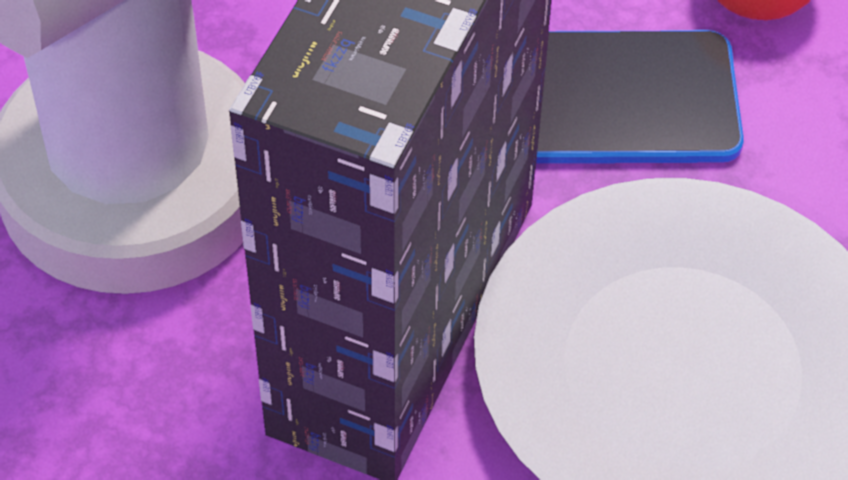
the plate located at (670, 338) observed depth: 84.4 centimetres
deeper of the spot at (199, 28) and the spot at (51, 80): the spot at (199, 28)
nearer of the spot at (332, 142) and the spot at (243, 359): the spot at (332, 142)
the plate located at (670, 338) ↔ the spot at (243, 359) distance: 18.5 centimetres
